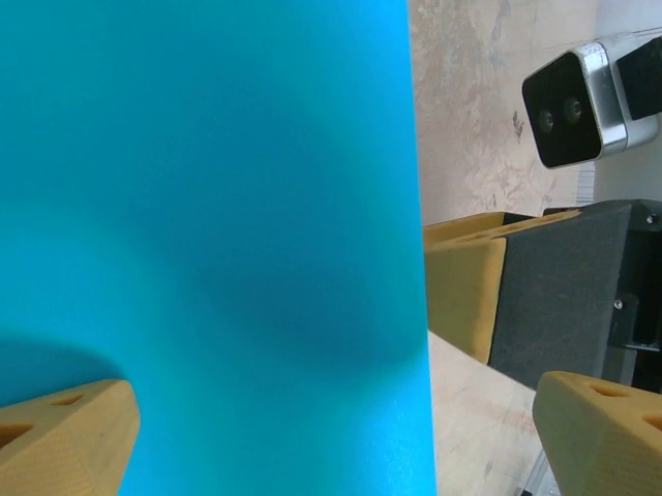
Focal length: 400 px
**Checking: how far is the paper at 207,227 from my camera right now?
A. 10.5 cm B. 15.2 cm**
A

**Relative to the camera, is the surface at 621,272 nearer than the surface at 442,81?
A. No B. Yes**
B

**Is the distance from the camera to the surface at 640,151 smaller than the distance from the camera to the surface at 174,326?
A. No B. Yes**
A

**So how far away from us is the surface at 293,177 in this picture?
A. 10.9 cm B. 5.7 cm C. 3.0 cm D. 20.7 cm**
A

**the depth at the surface at 65,226?
A. 8.6 cm B. 5.8 cm**
A

